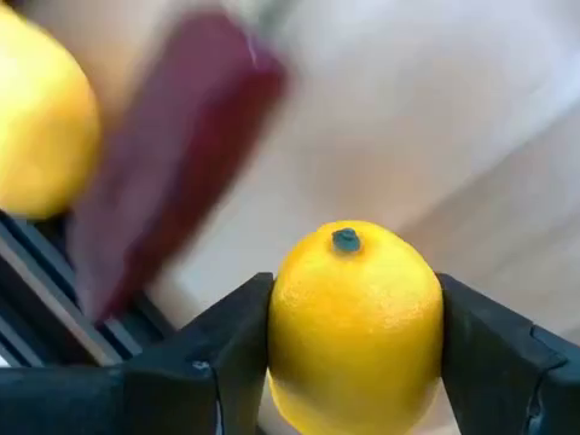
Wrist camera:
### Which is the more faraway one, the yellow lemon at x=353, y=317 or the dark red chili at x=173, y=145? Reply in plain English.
Of the yellow lemon at x=353, y=317 and the dark red chili at x=173, y=145, the more remote from the camera is the dark red chili.

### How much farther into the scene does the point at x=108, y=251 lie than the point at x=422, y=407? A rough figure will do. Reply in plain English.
The distance from the camera to the point at x=108, y=251 exceeds that to the point at x=422, y=407 by 6 centimetres.

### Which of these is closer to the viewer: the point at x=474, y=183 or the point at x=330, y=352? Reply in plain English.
Checking the point at x=474, y=183 against the point at x=330, y=352, the one with less depth is the point at x=330, y=352.

